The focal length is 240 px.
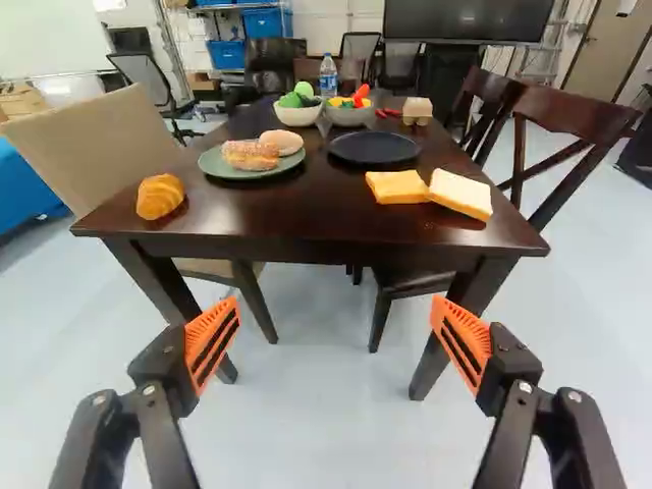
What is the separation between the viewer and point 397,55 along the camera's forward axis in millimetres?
3032

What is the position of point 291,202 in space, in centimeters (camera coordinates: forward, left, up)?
(46.1, 8.4, 9.9)

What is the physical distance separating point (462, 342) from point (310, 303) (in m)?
1.025

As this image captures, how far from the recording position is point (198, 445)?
2.421ft

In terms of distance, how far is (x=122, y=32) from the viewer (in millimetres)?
3224

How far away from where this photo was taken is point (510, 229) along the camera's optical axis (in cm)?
38.6

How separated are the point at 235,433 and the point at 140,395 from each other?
2.848 feet

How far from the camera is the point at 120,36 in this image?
324.7 centimetres

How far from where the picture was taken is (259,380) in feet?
2.881

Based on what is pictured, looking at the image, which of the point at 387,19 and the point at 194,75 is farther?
the point at 194,75

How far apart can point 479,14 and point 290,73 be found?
2051 millimetres

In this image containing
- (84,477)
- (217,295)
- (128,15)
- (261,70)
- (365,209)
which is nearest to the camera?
(84,477)

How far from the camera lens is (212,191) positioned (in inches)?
19.32

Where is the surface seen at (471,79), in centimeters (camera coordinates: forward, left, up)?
(93.7, -53.0, 68.4)

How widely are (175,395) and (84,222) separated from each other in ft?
1.559

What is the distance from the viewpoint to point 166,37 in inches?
130.09

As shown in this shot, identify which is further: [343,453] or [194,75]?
[194,75]

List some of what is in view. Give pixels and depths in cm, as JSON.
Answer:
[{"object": "black plate", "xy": [374, 148], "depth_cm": 66.8}, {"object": "table", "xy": [296, 216], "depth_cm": 42.4}, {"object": "croissant", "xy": [159, 197], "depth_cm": 39.6}]
